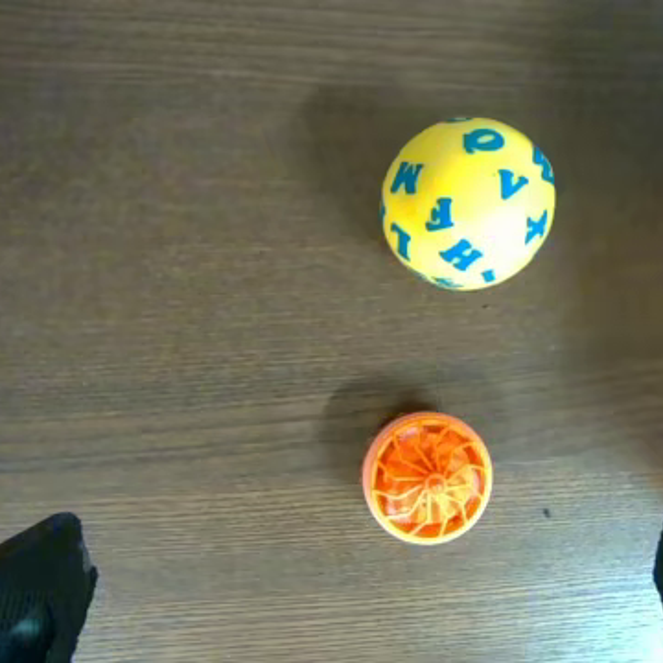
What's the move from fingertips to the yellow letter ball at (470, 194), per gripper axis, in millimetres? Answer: right 32 / up 25 / forward 134
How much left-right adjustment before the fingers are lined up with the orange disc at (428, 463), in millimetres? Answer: right 20
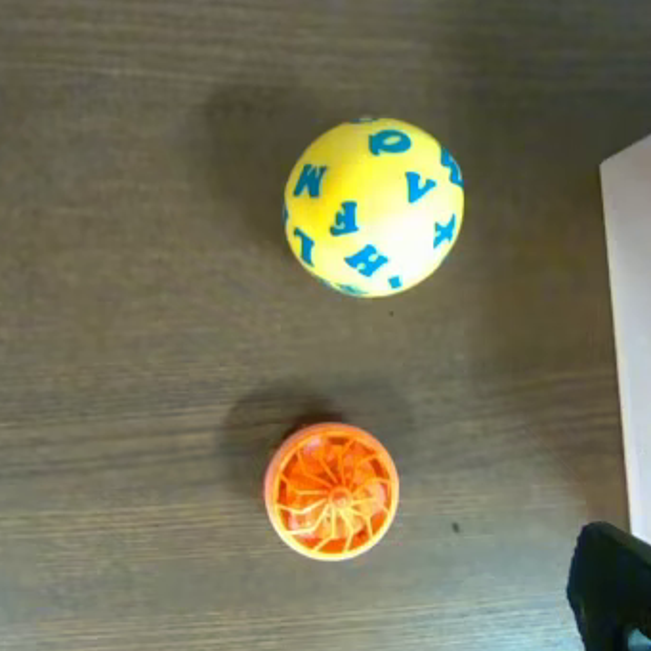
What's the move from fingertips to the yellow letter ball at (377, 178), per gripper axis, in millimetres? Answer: right 32 / up 31 / forward 137
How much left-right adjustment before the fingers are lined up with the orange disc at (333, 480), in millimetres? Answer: right 20
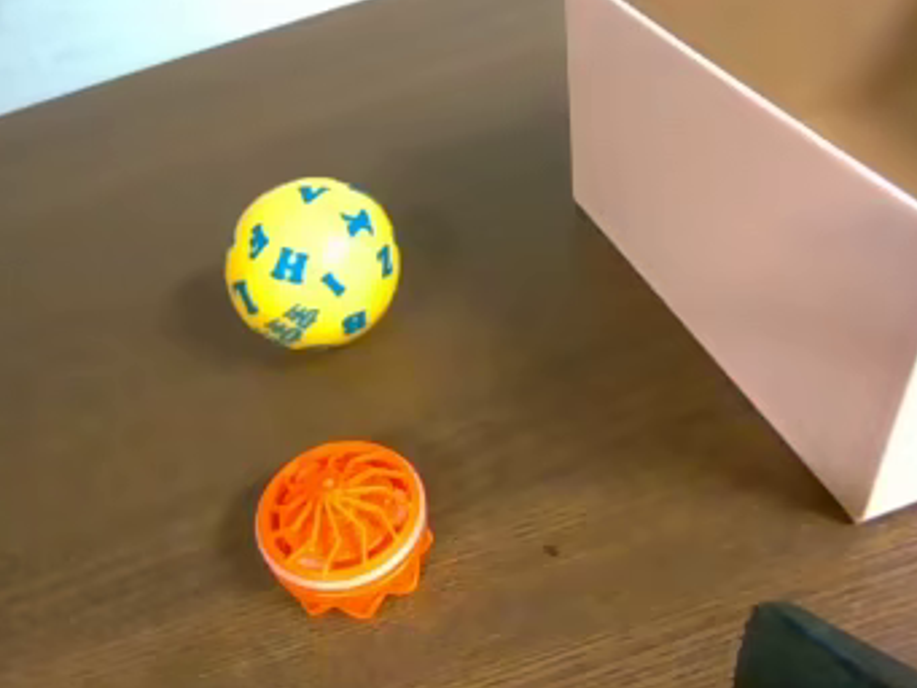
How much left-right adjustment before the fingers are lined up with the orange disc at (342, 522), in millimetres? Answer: right 4
